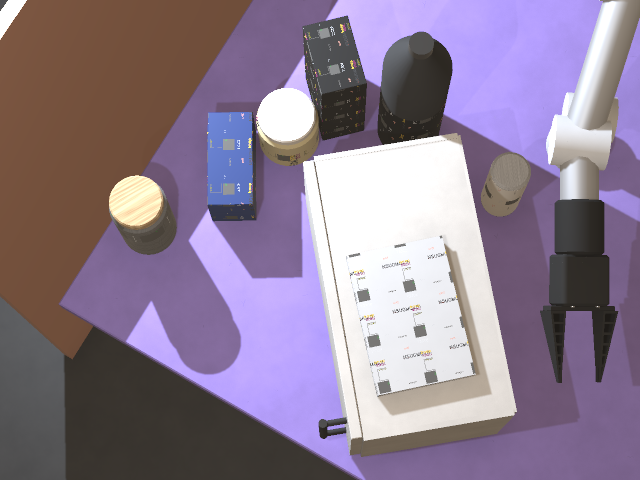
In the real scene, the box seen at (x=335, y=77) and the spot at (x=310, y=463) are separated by 1.14 m, point to point.
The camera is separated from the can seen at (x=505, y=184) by 1.81 m.
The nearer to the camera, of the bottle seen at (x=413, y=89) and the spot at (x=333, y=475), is the bottle seen at (x=413, y=89).
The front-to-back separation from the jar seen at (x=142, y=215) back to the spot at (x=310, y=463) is 0.93 m.
